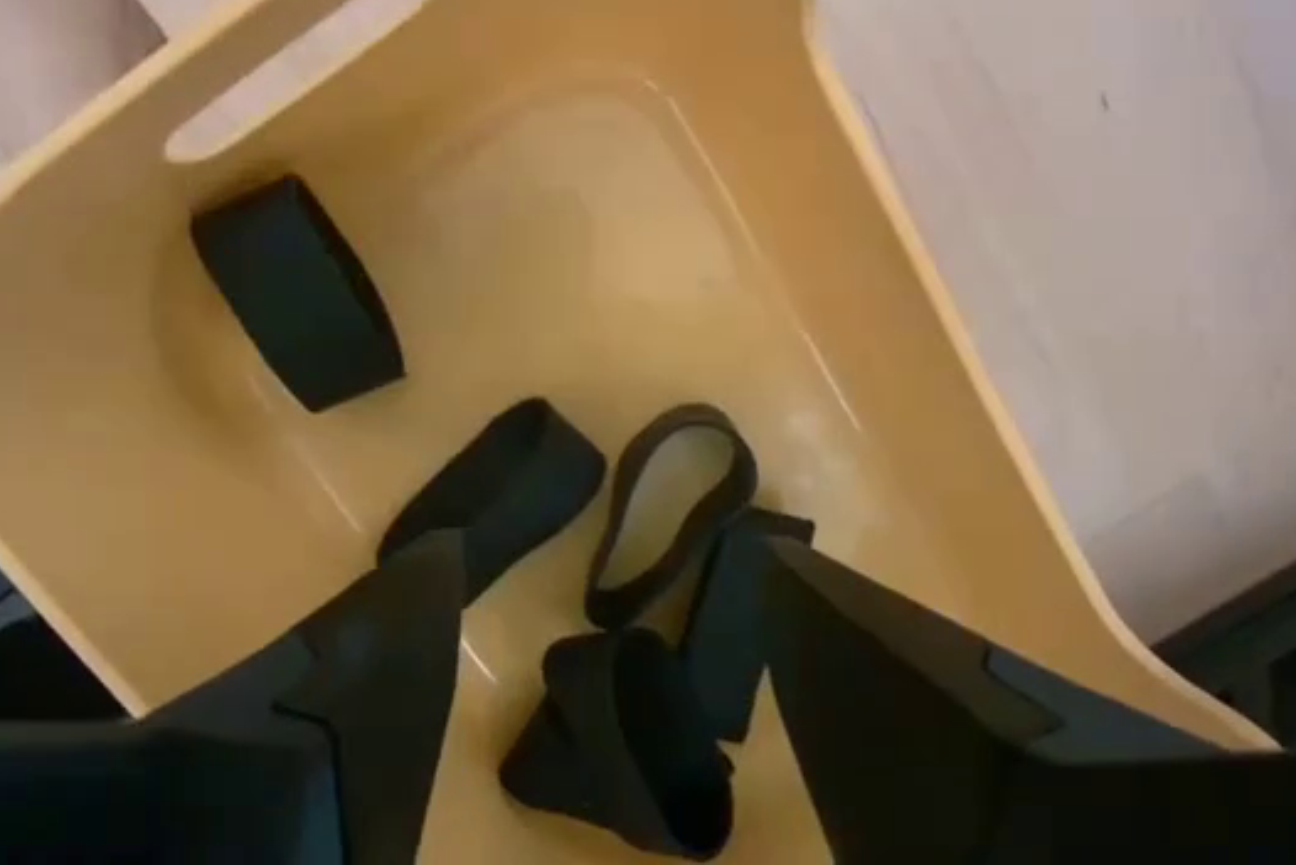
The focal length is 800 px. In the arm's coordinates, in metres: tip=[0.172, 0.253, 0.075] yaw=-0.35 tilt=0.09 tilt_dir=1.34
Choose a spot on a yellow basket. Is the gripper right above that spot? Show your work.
Yellow basket: at (592, 171)
Spot straight below the gripper: (594, 412)
Gap right in the image ≈ -0.002 m
Gap up in the image ≈ 0.055 m
Image right, in the arm's axes = (cos(yaw), sin(yaw)) = (cos(-0.35), sin(-0.35)) = (0.939, -0.343)
Image up, in the arm's axes = (-sin(yaw), cos(yaw)) = (0.343, 0.939)
Move = gap right × image right + gap up × image up = -0.002 × (0.939, -0.343) + 0.055 × (0.343, 0.939) = (0.017, 0.052) m
Target = tip + move = (0.172, 0.253) + (0.017, 0.052) = (0.189, 0.305) m
Length of the move = √(0.017² + 0.052²) = 0.055 m
Lined up (within 0.02 m)? 0.055 ≥ 0.02, so no
